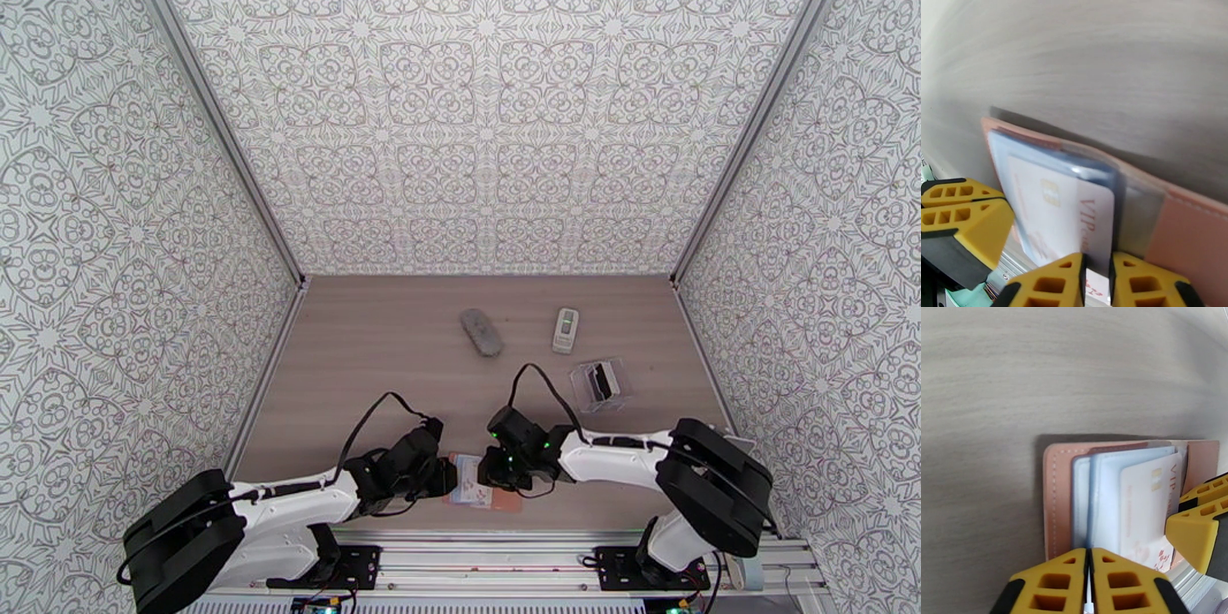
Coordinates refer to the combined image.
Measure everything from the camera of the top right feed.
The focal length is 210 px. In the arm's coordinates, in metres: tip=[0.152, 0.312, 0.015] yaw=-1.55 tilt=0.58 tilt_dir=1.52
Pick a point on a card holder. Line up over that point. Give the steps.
Card holder: at (1213, 227)
Spot straight below the gripper: (1106, 261)
Gap right in the image: about 0.038 m
Gap up in the image: about 0.038 m
Image right, in the arm's axes = (cos(yaw), sin(yaw)) = (cos(-1.55), sin(-1.55)) = (0.021, -1.000)
Image up, in the arm's axes = (-sin(yaw), cos(yaw)) = (1.000, 0.021)
Move = gap right * image right + gap up * image up = 0.038 * (0.021, -1.000) + 0.038 * (1.000, 0.021) = (0.039, -0.037) m
Goal = tip + move = (0.152, 0.312) + (0.039, -0.037) = (0.191, 0.275) m
Length of the move = sqrt(0.039^2 + (-0.037)^2) = 0.054 m
Lined up before moving (within 0.02 m)? 0.054 >= 0.02, so no
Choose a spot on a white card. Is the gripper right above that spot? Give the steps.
White card: at (1056, 217)
Spot straight below the gripper: (1106, 261)
Gap right in the image: about -0.024 m
Gap up in the image: about 0.020 m
Image right, in the arm's axes = (cos(yaw), sin(yaw)) = (cos(-1.55), sin(-1.55)) = (0.021, -1.000)
Image up, in the arm's axes = (-sin(yaw), cos(yaw)) = (1.000, 0.021)
Move = gap right * image right + gap up * image up = -0.024 * (0.021, -1.000) + 0.020 * (1.000, 0.021) = (0.019, 0.024) m
Goal = tip + move = (0.152, 0.312) + (0.019, 0.024) = (0.171, 0.336) m
Length of the move = sqrt(0.019^2 + 0.024^2) = 0.031 m
Lined up (within 0.02 m)? 0.031 >= 0.02, so no
